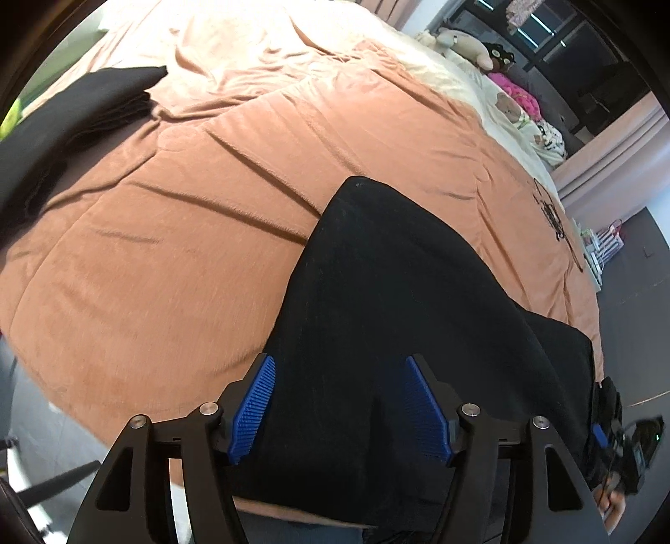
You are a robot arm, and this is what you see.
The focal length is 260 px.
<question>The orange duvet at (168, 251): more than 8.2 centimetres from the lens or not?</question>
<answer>Yes.</answer>
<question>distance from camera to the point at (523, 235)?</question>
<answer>The camera is separated from the point at (523, 235) by 41.6 centimetres.</answer>
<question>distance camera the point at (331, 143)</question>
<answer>Relative to the camera, the point at (331, 143) sits at a depth of 27.3 centimetres.</answer>
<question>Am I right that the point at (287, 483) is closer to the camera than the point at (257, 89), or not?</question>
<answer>Yes.</answer>
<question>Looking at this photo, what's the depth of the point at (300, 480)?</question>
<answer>In this image, the depth of the point at (300, 480) is roughly 11.2 centimetres.</answer>
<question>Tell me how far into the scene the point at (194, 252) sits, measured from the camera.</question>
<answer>The estimated depth of the point at (194, 252) from the camera is 16.8 centimetres.</answer>
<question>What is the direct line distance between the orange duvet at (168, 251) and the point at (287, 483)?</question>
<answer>From the orange duvet at (168, 251) to the point at (287, 483) it is 17.4 centimetres.</answer>
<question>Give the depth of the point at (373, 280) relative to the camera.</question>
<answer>The point at (373, 280) has a depth from the camera of 18.7 centimetres.</answer>
